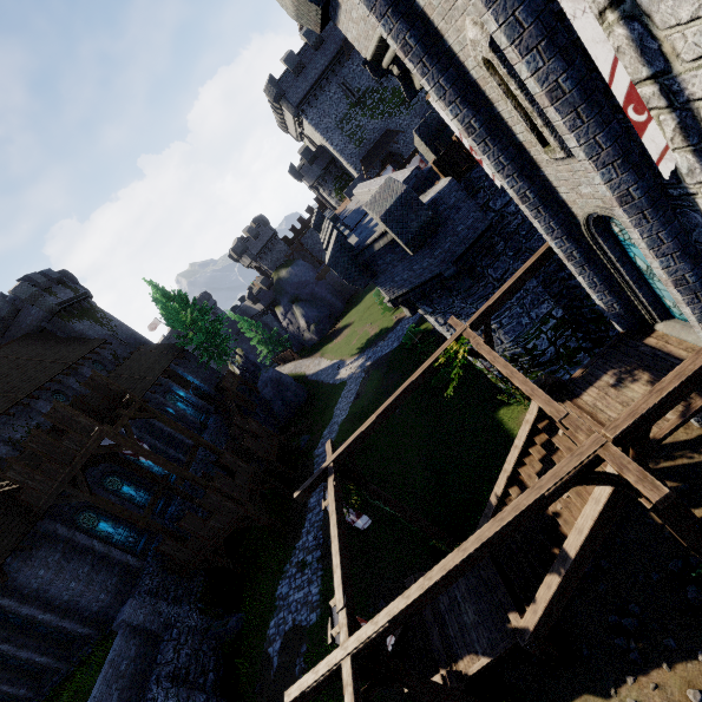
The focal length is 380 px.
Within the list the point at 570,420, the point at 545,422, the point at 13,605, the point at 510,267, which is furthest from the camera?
the point at 13,605

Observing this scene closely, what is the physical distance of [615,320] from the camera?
994 centimetres

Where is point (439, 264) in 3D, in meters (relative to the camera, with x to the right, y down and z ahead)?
(3.23, -3.12, 13.62)

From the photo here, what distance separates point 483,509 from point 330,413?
19231 mm

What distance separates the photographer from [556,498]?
619 centimetres

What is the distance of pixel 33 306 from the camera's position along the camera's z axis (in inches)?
1412

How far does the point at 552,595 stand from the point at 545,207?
30.4 ft

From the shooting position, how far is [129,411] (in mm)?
19728

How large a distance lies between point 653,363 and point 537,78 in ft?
24.0

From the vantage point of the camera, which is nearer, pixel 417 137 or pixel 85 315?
pixel 417 137

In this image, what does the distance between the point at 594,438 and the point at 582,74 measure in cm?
525

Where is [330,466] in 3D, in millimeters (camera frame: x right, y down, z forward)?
(-629, 3778, 12313)

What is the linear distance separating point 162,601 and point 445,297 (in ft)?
68.6

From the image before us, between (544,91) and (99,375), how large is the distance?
72.6ft

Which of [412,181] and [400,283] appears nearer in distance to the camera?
[400,283]

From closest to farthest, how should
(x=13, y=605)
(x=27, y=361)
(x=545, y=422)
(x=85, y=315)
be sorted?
(x=545, y=422)
(x=13, y=605)
(x=27, y=361)
(x=85, y=315)

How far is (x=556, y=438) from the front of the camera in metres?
10.0

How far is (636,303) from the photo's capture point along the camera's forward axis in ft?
30.3

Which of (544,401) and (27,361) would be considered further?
(27,361)

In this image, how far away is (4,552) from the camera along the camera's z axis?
17.4 m

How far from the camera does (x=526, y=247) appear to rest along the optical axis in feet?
48.1

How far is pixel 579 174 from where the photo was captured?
702cm

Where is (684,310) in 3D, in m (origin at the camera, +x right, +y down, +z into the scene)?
(6.19, -0.74, 6.86)
